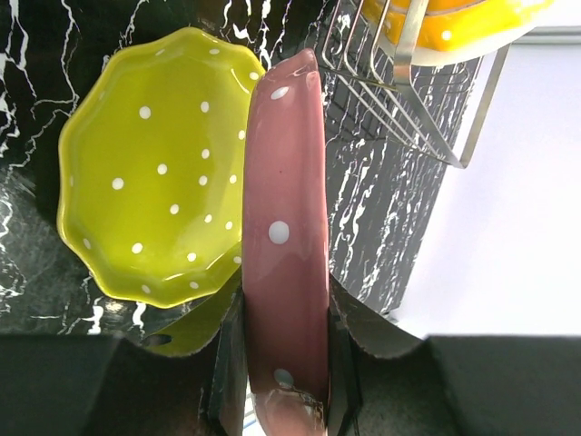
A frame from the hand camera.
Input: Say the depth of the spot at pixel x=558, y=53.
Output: That's 75.8 centimeters.
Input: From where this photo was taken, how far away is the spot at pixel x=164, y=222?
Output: Looks like 25.6 centimeters.
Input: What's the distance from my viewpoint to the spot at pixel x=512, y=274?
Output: 76.6 centimeters.
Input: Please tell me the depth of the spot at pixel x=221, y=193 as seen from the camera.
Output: Around 28.9 centimeters.
